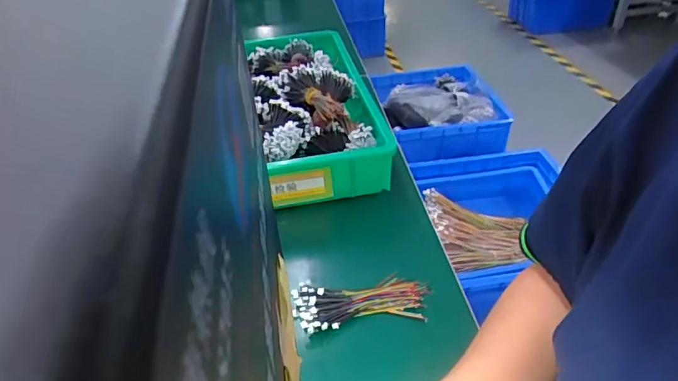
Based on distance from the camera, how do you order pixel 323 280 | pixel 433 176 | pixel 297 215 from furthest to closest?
pixel 433 176 → pixel 297 215 → pixel 323 280

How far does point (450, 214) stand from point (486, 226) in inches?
3.34

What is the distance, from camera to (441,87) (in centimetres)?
153.6

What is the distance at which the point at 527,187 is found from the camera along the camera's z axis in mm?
1147

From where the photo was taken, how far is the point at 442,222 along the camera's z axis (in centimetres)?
104.2

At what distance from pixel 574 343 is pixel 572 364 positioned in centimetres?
1.2

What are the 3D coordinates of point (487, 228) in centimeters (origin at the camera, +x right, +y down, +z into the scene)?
(32.8, 8.4, 107.3)

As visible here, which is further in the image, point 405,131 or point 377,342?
point 405,131

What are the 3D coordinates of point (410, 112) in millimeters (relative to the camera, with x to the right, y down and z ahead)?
(209, -228, 1423)

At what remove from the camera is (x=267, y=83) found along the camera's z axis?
2.339 ft

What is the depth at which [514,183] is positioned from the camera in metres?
1.152

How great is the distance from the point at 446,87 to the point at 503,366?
4.245 feet

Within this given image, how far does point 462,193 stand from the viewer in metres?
1.151

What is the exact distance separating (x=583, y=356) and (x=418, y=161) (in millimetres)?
929

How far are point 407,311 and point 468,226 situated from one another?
0.638 metres

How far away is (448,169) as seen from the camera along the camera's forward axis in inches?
46.47

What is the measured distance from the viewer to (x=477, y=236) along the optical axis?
1.028m

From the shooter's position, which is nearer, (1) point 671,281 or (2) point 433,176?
(1) point 671,281

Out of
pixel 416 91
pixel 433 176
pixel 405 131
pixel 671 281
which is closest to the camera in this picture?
pixel 671 281

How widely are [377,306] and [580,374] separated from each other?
0.706 feet

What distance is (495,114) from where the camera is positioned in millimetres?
1382

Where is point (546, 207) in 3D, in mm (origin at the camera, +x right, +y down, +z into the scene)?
(172, 14, 402)
